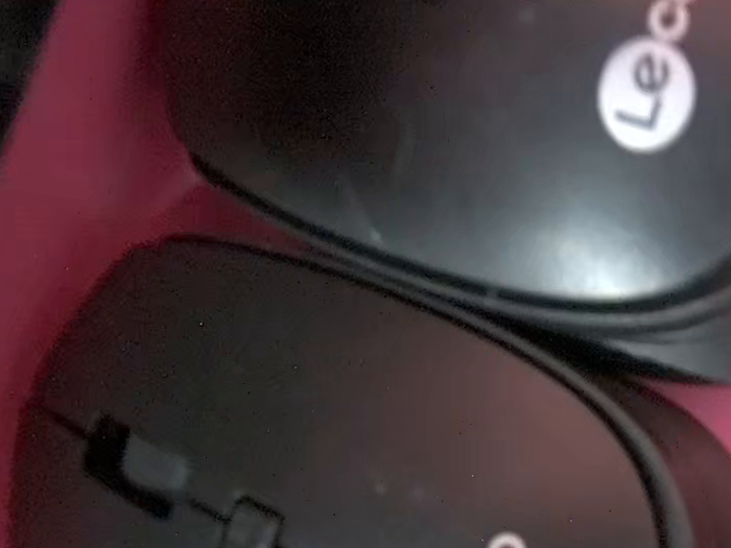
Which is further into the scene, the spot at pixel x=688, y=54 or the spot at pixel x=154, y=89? spot at pixel x=154, y=89
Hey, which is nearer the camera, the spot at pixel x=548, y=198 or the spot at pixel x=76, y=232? spot at pixel x=548, y=198
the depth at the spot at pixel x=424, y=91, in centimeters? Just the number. 7.6
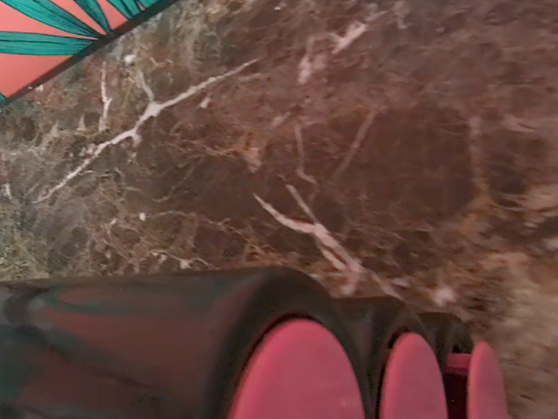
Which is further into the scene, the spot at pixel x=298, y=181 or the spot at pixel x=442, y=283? spot at pixel x=298, y=181
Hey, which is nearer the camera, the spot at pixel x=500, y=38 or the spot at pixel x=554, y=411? spot at pixel x=554, y=411
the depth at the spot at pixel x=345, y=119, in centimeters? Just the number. 27.0
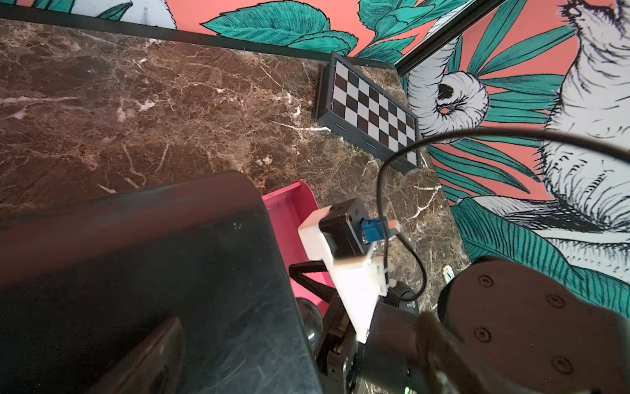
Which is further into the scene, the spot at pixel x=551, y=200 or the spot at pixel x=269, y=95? spot at pixel x=551, y=200
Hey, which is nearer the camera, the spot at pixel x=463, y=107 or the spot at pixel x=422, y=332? spot at pixel x=422, y=332
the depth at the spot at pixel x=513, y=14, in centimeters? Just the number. 55.4
